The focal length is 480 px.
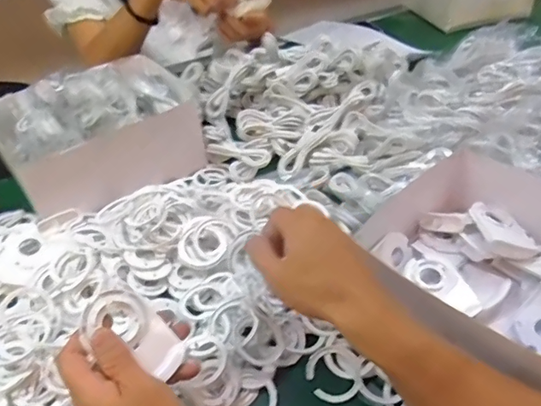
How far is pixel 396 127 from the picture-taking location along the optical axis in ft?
2.159

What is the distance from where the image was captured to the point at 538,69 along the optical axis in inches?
28.07

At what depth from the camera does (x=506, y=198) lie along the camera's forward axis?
1.797 ft

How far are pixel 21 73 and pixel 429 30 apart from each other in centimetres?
126.3

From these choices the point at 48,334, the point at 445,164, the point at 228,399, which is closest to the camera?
the point at 228,399

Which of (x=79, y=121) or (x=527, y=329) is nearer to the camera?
(x=527, y=329)

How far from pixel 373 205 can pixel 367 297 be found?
0.243 meters

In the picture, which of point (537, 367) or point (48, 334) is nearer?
point (537, 367)

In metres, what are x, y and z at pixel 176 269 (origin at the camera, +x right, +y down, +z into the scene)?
(-0.105, 0.075, 0.529)

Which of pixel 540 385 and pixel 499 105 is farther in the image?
pixel 499 105

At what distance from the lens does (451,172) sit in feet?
1.853

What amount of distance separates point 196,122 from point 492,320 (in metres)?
0.461

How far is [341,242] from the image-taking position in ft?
1.241

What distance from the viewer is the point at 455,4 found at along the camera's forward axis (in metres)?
1.058

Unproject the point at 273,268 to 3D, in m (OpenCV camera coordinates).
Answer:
(0.003, 0.053, 0.377)

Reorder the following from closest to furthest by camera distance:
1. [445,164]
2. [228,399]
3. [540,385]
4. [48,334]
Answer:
[540,385]
[228,399]
[48,334]
[445,164]

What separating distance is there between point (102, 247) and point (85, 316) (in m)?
0.166

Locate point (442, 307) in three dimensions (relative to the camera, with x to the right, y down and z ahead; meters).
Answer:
(0.144, 0.088, 0.397)

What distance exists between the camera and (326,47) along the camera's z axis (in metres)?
0.736

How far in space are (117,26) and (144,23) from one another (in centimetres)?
4.5

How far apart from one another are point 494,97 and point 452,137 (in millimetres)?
91

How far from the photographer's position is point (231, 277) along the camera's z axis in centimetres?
51.2

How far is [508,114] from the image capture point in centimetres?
64.3
